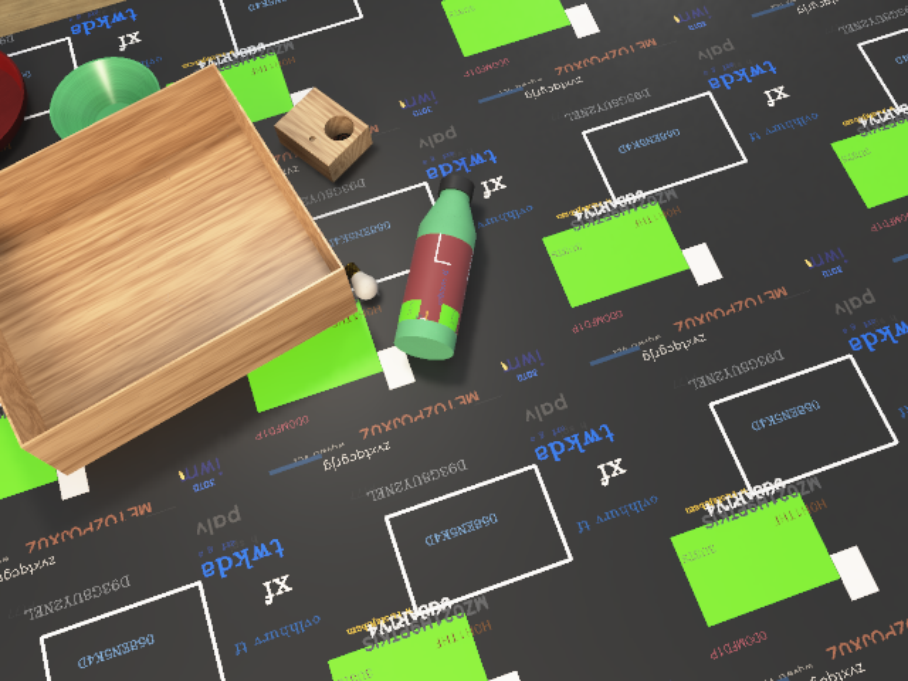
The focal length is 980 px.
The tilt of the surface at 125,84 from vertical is 43°.
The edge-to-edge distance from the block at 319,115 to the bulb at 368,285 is 90mm.
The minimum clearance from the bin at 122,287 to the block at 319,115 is 22mm.
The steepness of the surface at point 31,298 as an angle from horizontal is 0°.
